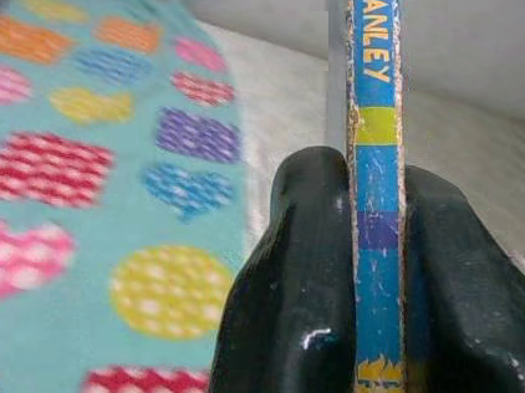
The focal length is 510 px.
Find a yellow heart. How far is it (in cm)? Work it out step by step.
Location: (81, 106)
Opposite edges: (54, 105), (133, 105)
Apparent size = 133 - 54 = 79 px
Actual size ~ 11.3 cm
Depth = focal length * actual size / apparent size = 510 * 11.3 / 79 = 72.9 cm
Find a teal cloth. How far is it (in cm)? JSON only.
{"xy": [36, 342], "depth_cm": 42.5}
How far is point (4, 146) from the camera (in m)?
0.612
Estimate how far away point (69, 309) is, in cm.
46.1
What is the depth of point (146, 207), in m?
0.615
